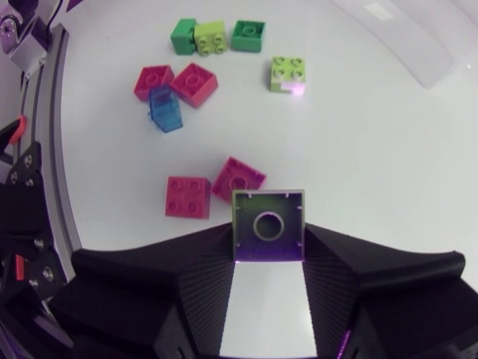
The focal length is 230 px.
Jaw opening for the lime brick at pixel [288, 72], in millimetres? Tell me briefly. 32 millimetres wide.
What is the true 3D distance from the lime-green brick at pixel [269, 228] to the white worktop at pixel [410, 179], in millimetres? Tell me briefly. Looks like 171 millimetres.
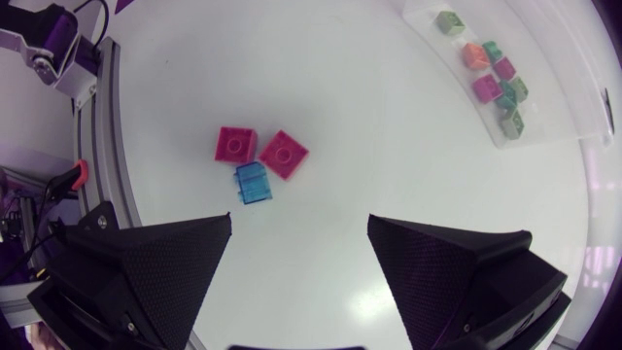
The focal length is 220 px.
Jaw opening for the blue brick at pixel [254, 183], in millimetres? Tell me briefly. 25 millimetres wide.
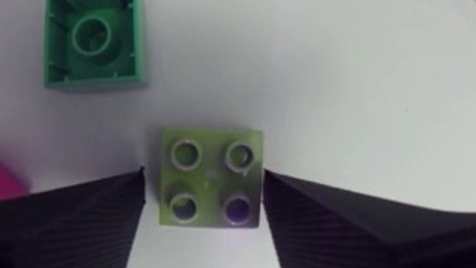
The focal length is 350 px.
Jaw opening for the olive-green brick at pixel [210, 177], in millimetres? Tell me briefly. 31 millimetres wide.
